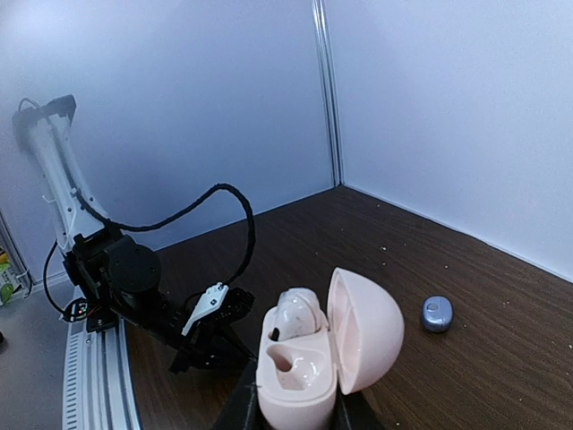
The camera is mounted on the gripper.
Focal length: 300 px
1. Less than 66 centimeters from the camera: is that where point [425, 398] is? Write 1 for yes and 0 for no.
1
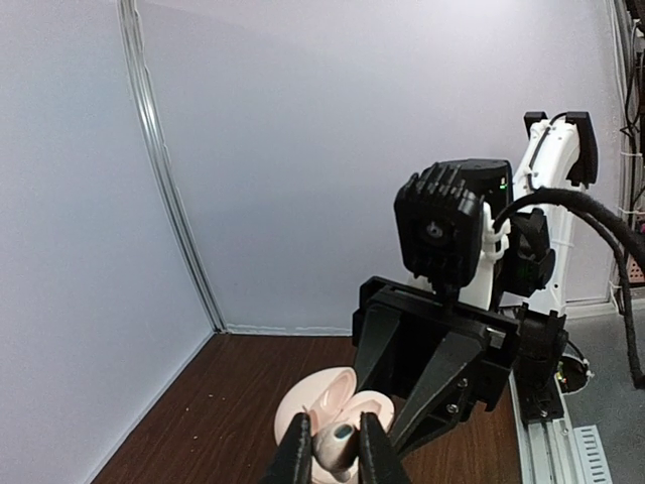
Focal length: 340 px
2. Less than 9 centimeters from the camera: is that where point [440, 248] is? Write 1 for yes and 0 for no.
0
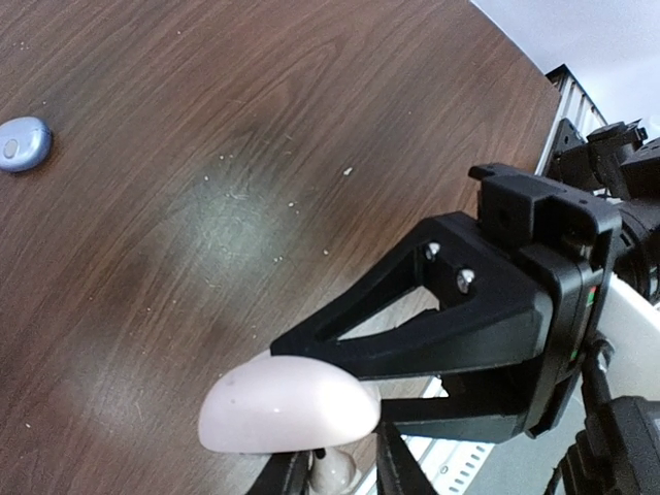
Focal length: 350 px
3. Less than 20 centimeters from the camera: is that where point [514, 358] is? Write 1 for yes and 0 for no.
1
